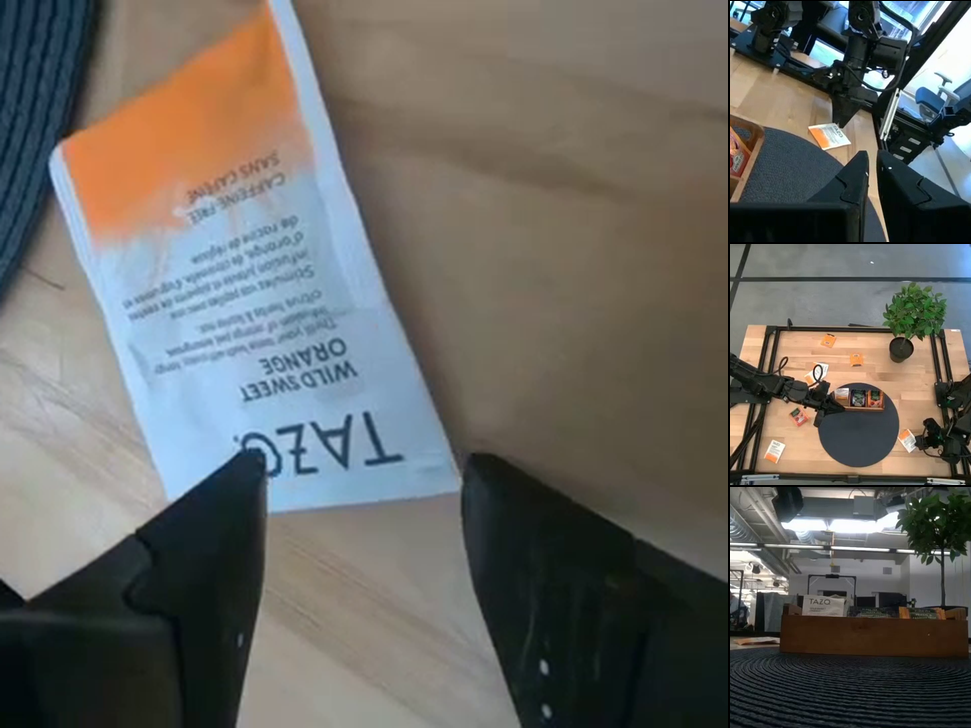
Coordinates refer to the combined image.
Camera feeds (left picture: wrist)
* **the white-and-orange tea sachet at (243, 304) or the spot at (39, 269) in front:** white-and-orange tea sachet at (243, 304)
* **depth reading for the spot at (719, 62) (millimeters):** 68
* **the spot at (379, 320)-the spot at (635, 53) closer to camera:** spot at (635, 53)
* **sensor-to-spot at (700, 456) distance (millimeters):** 79
* **the spot at (628, 292) depth (from camera) (millimeters):** 77
* **the spot at (377, 144) z-depth (millimeters):** 86
